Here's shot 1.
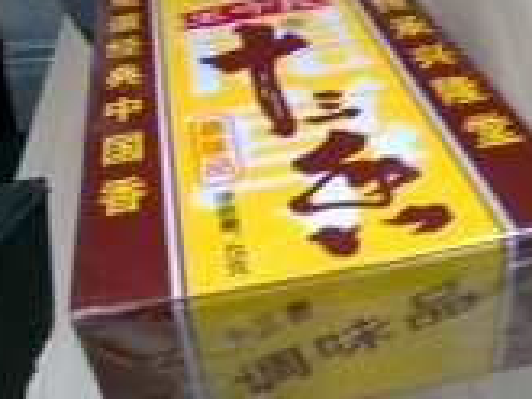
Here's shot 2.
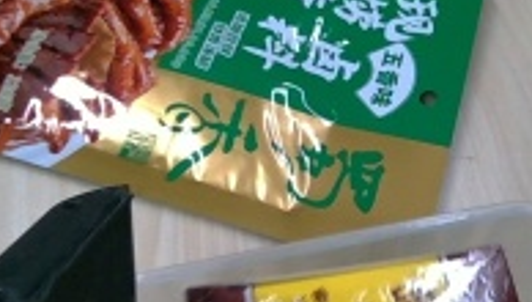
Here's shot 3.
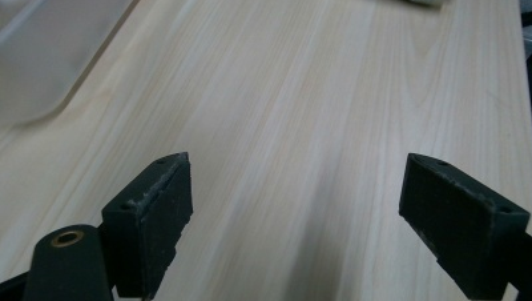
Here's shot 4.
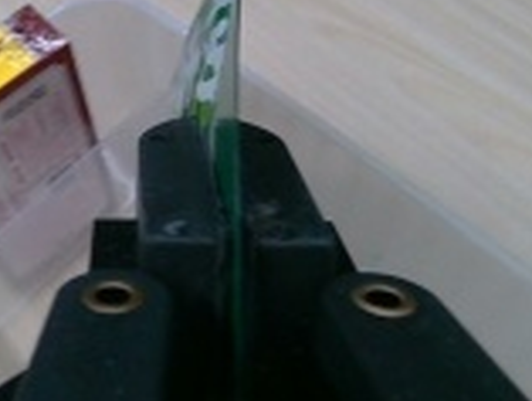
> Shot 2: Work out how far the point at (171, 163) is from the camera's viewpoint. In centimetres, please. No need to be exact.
Maybe 26 centimeters.
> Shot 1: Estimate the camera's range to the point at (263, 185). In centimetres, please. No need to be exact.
About 9 centimeters from the camera.
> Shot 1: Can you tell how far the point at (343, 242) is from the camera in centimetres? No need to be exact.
The camera is 8 centimeters from the point at (343, 242).
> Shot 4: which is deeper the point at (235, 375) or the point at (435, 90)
The point at (435, 90) sits farther back.
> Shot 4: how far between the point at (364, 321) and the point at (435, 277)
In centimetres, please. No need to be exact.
Estimated: 19 centimeters.
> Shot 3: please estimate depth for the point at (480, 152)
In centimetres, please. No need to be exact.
I'd say 16 centimeters.
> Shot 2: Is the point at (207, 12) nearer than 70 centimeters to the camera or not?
Yep
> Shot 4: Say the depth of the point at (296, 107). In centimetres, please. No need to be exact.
Maybe 25 centimeters.
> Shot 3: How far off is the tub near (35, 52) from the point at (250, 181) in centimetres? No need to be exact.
It comes to 11 centimeters.
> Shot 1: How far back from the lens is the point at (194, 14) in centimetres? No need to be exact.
13 centimeters.
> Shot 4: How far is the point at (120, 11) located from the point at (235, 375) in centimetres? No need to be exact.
Close to 22 centimeters.
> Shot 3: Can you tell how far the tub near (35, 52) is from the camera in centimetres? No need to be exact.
It's 12 centimeters away.
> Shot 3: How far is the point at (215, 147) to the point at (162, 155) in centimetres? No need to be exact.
The distance is about 3 centimeters.
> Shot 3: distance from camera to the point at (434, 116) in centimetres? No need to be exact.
The camera is 17 centimeters from the point at (434, 116).
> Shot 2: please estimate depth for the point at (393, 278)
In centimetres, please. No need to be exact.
It's 11 centimeters away.
